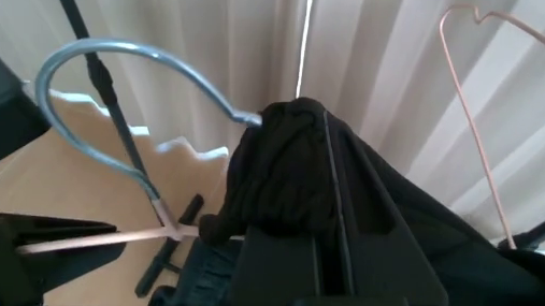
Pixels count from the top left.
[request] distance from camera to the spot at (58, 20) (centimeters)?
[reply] Roughly 127 cm.
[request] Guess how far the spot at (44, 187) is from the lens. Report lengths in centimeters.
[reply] Somewhere near 148 cm.
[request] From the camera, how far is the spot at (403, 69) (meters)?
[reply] Estimated at 0.92 m.
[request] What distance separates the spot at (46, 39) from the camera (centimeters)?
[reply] Somewhere near 138 cm.
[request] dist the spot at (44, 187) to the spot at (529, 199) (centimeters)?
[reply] Just about 185 cm.
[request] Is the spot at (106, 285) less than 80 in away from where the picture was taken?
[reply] Yep.
